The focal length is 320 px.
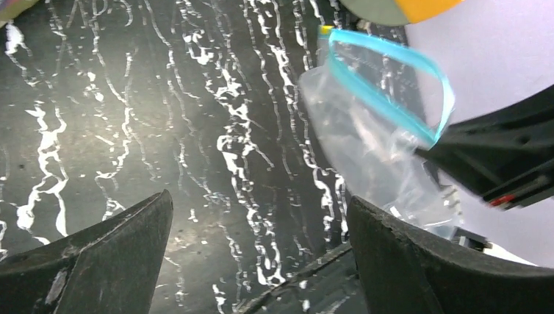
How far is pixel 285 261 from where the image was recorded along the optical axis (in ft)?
1.460

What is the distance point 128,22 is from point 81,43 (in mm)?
58

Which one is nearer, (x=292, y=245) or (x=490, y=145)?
(x=490, y=145)

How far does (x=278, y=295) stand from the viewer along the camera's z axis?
0.433 m

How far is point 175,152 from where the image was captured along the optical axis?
36.2 cm

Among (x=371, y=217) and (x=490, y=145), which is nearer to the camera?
(x=371, y=217)

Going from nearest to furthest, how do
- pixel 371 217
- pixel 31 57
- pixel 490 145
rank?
pixel 371 217 < pixel 490 145 < pixel 31 57

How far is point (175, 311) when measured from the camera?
34.3 centimetres

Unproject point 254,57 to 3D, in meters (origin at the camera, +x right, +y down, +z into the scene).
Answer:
(-0.032, -0.140, 0.448)

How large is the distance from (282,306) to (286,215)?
124 millimetres

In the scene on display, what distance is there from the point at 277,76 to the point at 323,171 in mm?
166

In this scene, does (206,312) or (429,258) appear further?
(206,312)

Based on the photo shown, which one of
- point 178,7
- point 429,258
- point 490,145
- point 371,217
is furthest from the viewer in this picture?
point 178,7

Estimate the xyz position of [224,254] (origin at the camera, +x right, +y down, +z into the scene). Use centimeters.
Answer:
(-6.5, 11.9, 38.8)

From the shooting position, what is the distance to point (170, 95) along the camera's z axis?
1.198ft

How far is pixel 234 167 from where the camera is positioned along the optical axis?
41.0 centimetres

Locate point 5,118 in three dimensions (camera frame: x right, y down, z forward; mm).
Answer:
(-240, -35, 267)

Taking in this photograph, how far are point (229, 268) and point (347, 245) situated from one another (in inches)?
8.84

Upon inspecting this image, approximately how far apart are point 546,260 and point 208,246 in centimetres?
71.2

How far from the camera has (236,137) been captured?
16.38 inches

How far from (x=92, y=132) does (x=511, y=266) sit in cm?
34.0

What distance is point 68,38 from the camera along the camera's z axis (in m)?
0.304

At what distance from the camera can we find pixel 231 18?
0.430 m
